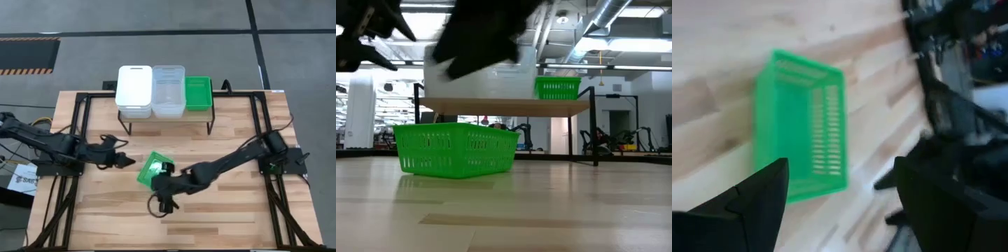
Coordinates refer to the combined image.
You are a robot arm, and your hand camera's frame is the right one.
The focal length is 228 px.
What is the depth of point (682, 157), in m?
0.206
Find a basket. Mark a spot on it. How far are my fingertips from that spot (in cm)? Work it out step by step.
Where the fingertips would meet: pixel (841, 168), depth ≈ 11.0 cm
Basket: pixel (801, 126), depth ≈ 30.3 cm
Ahead = object depth - fingertip depth = 30.3 - 11.0 = 19.3 cm
Right of the fingertips ≈ -3.6 cm
Down from the fingertips ≈ -2.2 cm
Distance = √(ahead² + right² + down²) = √(19.3² + (-3.6)² + (-2.2)²) = 19.8 cm
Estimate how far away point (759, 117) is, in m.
0.252
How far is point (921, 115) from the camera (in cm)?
64.5
